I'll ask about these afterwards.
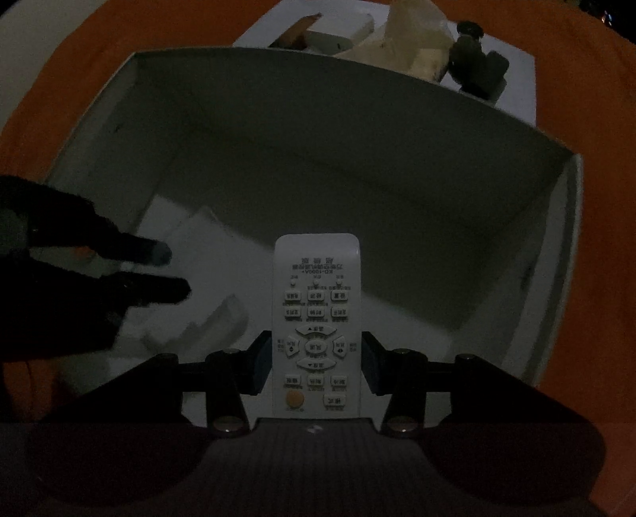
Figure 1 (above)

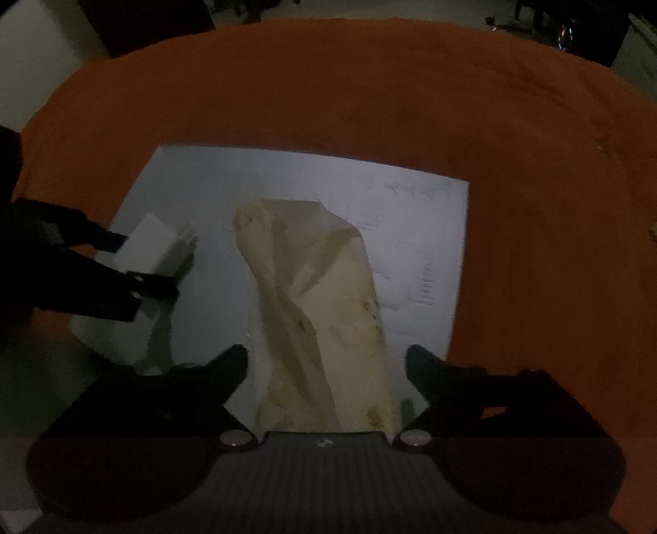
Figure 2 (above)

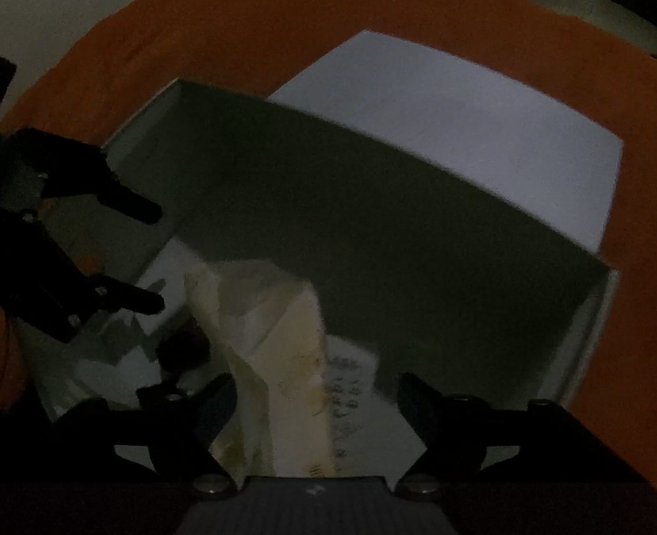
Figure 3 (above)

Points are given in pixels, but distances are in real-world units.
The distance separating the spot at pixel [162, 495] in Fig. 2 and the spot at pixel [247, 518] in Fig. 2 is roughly 1.6 cm.
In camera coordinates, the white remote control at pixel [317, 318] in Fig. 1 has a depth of 12.7 cm.
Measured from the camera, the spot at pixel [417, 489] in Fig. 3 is 5.5 cm away.
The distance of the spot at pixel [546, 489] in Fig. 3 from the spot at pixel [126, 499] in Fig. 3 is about 7.8 cm.
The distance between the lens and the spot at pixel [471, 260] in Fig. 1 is 23.6 cm.
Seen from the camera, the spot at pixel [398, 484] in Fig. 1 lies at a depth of 3.9 cm.
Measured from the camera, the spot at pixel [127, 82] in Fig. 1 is 18.6 cm away.
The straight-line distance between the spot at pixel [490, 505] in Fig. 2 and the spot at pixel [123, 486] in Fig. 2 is 6.5 cm.
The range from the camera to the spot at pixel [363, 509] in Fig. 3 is 5.0 cm.
